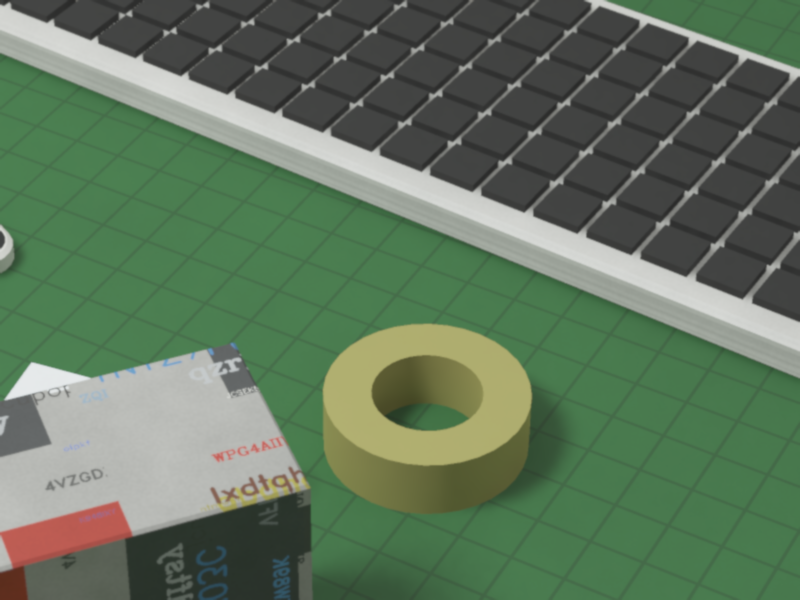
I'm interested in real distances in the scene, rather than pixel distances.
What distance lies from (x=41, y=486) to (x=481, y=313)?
216mm

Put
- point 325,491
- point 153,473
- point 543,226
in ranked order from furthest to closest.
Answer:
1. point 543,226
2. point 325,491
3. point 153,473

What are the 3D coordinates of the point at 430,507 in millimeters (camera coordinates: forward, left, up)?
(697, -9, -58)

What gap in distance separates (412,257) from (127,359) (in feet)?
0.324

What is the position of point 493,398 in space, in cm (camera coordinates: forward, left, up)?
(70.8, -2.7, -2.8)

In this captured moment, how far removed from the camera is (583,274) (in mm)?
767

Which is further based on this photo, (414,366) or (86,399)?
(414,366)

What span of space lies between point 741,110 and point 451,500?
196 millimetres

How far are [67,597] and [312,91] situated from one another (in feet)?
0.942

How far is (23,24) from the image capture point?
85.6 cm

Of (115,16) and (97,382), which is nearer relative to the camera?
(97,382)

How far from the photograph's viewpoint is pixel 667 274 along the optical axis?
0.758 metres

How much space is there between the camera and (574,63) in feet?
2.748

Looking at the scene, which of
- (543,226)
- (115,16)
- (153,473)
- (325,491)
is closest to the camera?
(153,473)

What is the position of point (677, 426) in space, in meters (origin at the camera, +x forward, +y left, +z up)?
(0.728, -0.081, -0.037)

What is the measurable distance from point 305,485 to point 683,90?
292 mm

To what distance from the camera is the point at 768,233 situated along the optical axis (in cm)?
76.9

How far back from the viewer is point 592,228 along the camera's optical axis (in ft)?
2.527

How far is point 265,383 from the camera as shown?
73.9cm

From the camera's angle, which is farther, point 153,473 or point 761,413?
point 761,413

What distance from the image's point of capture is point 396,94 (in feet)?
2.699

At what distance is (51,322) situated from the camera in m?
0.759

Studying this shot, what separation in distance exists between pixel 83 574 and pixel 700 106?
0.330m
